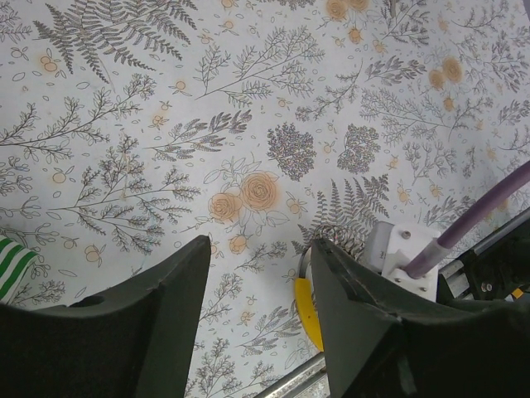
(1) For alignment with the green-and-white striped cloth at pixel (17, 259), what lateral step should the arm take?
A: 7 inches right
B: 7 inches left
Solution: B
